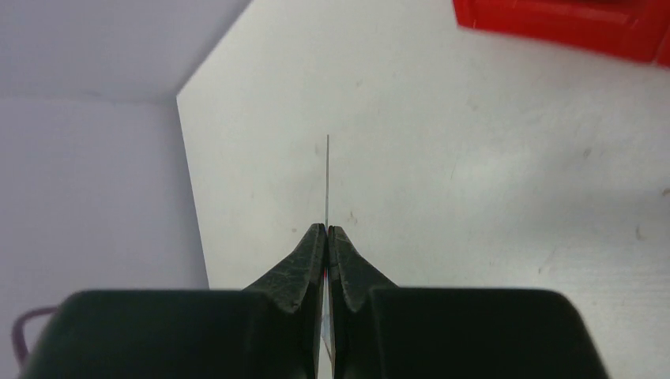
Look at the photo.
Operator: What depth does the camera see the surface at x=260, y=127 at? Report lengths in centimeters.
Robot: 54.5
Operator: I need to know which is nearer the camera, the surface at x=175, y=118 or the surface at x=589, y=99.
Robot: surface at x=589, y=99
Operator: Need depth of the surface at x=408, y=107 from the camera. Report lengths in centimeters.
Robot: 32.9
